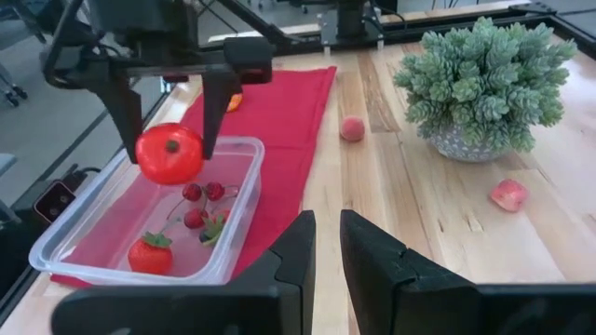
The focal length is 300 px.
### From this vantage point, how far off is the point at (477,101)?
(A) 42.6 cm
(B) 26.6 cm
B

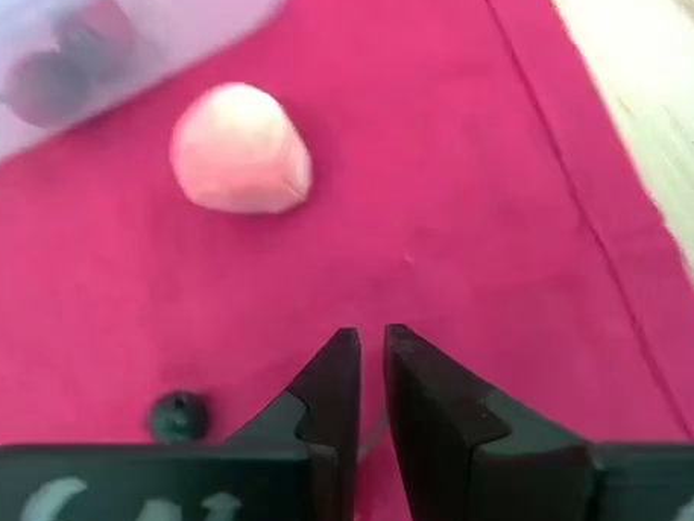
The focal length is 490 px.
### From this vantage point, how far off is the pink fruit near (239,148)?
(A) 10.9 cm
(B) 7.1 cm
A

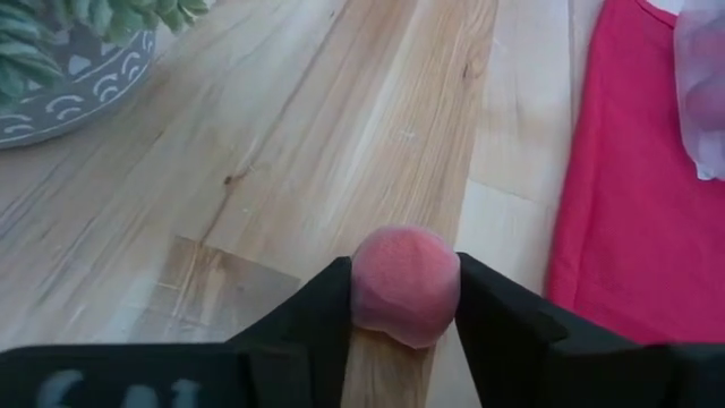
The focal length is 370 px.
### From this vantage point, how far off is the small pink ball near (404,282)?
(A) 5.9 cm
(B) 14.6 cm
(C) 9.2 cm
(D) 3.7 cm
C

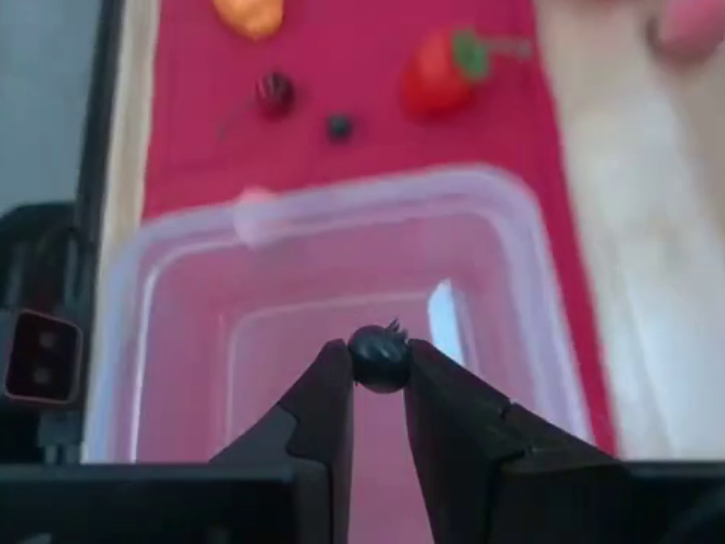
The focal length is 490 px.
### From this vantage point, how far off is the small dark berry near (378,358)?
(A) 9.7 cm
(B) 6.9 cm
A

